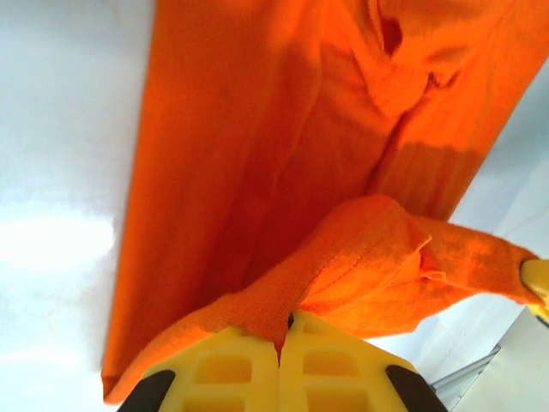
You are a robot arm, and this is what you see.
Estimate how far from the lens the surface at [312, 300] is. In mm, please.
The camera is 103 mm from the surface at [312, 300].

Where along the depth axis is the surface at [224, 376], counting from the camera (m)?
I'd say 0.072 m.

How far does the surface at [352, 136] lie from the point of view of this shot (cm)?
Roughly 17.0 cm from the viewpoint.

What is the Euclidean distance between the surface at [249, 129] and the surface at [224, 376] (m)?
Roughly 0.096 m in a straight line.

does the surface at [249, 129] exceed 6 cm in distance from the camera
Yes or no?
Yes.

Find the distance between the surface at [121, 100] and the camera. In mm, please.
Roughly 118 mm.

